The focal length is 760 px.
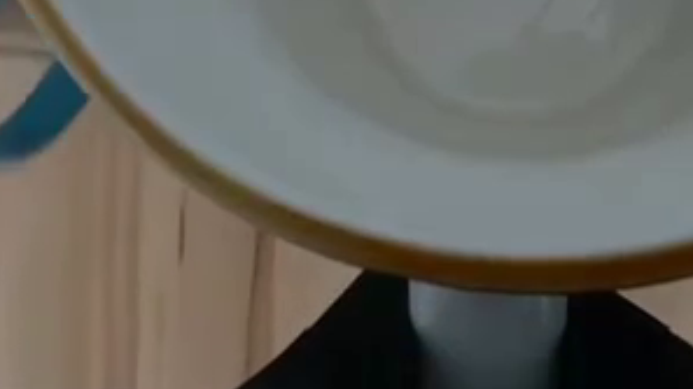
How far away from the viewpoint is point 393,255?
0.06 m

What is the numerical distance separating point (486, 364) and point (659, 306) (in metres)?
0.27

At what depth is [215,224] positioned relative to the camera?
36.5 centimetres

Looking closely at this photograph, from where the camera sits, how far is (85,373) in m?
0.39

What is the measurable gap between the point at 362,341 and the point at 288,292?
0.29 meters

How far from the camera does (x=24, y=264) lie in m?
0.39

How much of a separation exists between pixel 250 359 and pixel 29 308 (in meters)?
0.12

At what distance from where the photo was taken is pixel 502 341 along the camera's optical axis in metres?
0.08

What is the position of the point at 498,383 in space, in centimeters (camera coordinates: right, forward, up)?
(1.6, 7.9, -2.0)

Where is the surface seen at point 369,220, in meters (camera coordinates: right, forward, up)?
(0.002, 0.062, -0.002)

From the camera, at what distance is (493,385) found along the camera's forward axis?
0.258 ft

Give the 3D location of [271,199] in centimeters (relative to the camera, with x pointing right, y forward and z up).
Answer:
(-0.6, 6.2, 0.0)

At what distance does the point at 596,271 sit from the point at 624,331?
0.02 m

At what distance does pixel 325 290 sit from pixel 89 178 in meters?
0.13

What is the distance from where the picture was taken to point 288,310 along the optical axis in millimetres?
361

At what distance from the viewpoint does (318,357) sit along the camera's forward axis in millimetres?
71

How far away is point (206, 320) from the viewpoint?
37.1 cm
